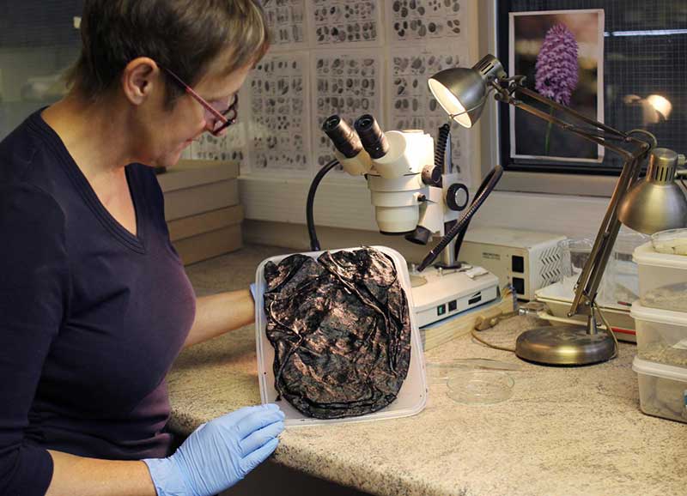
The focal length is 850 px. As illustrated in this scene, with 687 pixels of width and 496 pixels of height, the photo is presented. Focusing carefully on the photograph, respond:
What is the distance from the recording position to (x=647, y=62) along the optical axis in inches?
76.9

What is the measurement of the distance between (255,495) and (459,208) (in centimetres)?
86

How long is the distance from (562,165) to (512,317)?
449 millimetres

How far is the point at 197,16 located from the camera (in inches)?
46.3

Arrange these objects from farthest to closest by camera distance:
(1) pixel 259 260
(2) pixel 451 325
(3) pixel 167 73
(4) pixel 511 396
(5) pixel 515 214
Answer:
(1) pixel 259 260 > (5) pixel 515 214 > (2) pixel 451 325 > (4) pixel 511 396 > (3) pixel 167 73

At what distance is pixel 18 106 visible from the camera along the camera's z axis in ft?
8.49

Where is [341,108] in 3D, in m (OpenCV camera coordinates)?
(-0.01, -0.40, 2.45)

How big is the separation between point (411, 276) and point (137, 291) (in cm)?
72

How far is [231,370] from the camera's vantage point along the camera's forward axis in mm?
1679

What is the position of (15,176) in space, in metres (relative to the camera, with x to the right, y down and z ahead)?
(-0.45, -0.10, 1.16)

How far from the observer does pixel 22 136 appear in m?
1.23

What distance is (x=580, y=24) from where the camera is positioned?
2.01 m

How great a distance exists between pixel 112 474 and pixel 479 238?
111 centimetres

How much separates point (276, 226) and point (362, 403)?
141cm

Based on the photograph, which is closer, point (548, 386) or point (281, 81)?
point (548, 386)

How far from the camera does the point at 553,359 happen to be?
160 cm

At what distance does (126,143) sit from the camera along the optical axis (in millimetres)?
1275

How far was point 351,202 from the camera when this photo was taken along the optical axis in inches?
96.5

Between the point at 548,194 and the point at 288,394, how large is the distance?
100cm

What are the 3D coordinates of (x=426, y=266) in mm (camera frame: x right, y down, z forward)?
(173, 39, 1777)

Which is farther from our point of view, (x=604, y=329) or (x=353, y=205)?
(x=353, y=205)

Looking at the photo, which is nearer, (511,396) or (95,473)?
(95,473)

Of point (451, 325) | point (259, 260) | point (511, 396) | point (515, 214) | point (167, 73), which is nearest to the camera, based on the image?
point (167, 73)
